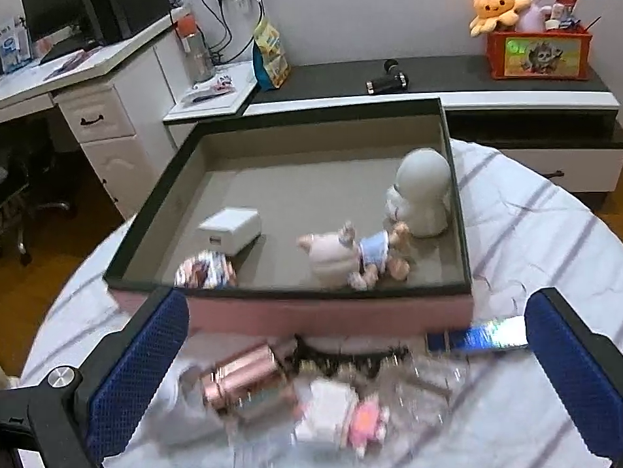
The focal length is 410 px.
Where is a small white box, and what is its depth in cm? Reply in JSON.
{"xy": [229, 230], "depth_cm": 32.4}
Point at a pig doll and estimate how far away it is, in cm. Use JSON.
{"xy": [355, 249], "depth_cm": 29.0}
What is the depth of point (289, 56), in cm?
148.9
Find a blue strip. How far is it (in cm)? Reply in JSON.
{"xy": [483, 334], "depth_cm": 24.6}
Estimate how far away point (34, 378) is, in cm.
25.2
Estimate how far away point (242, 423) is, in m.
0.228
